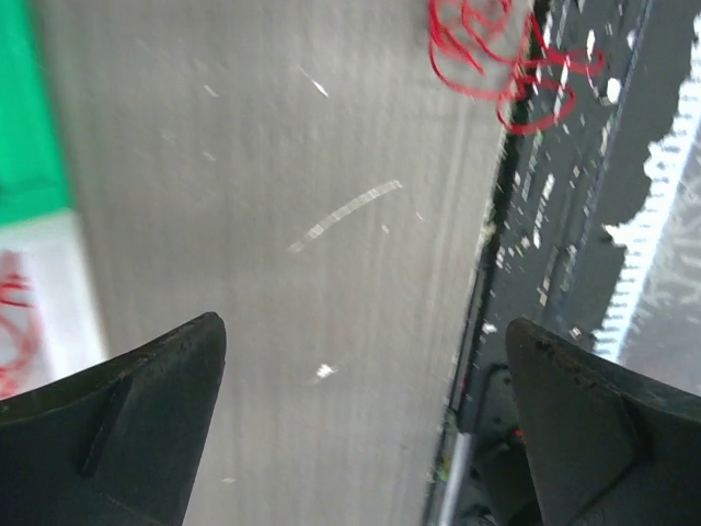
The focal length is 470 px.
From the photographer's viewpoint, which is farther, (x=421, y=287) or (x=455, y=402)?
(x=455, y=402)

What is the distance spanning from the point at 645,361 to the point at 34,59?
1.515 feet

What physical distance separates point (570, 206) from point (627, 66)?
92 millimetres

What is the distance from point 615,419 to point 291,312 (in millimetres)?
252

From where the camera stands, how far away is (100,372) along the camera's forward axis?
0.321ft

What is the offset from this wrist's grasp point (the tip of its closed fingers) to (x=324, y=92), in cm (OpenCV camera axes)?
(-1.8, -11.3, 11.4)

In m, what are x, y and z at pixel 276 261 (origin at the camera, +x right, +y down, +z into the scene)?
(-0.046, -0.001, 0.300)

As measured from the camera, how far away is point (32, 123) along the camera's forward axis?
0.215 meters

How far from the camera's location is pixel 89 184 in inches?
10.35

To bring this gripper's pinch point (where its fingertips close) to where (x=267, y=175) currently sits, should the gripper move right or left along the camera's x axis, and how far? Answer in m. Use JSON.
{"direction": "left", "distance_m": 0.052}

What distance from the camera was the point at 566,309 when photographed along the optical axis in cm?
35.3

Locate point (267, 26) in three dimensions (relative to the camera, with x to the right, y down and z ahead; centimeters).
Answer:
(-4.2, -12.1, 24.5)

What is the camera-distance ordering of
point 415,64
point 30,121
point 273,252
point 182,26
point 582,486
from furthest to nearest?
point 273,252 > point 415,64 > point 182,26 > point 30,121 > point 582,486

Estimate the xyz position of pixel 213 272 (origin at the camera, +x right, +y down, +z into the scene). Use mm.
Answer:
(-84, 6, 296)

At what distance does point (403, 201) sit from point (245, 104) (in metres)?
0.109

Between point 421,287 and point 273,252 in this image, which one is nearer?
point 273,252

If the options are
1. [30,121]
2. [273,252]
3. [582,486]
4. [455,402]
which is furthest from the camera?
[455,402]

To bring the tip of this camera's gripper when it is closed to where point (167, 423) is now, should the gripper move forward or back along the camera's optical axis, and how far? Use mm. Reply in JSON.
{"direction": "back", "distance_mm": 42}

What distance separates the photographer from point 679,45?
0.281 m

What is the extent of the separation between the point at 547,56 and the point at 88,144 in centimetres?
26.2

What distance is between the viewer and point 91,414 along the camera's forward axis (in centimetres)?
7.9

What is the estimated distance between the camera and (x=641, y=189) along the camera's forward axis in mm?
318

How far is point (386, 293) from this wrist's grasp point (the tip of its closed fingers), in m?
0.176

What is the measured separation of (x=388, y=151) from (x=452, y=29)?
75mm

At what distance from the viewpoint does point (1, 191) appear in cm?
21.4

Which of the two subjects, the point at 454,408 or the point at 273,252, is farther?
the point at 454,408

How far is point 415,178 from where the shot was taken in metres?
0.292
